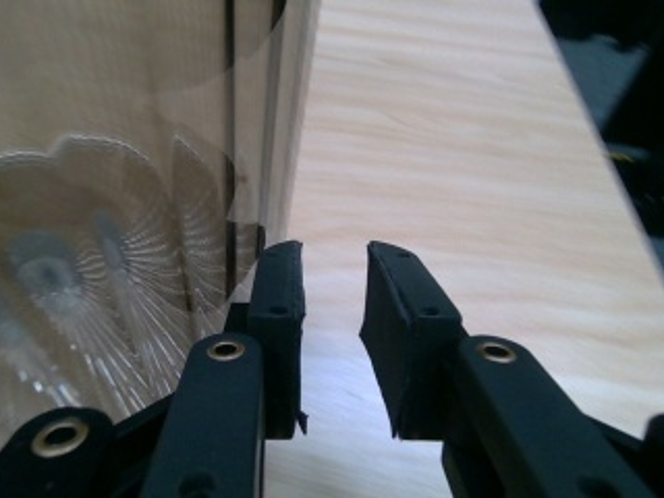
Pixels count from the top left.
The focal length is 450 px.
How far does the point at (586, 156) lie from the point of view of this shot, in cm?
Approximately 24.8 centimeters.
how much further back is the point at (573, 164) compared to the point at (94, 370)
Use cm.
Approximately 10.7 centimeters.
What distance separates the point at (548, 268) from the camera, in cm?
Approximately 19.3 centimeters.
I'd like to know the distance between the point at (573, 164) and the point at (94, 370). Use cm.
Approximately 24.0 centimeters.
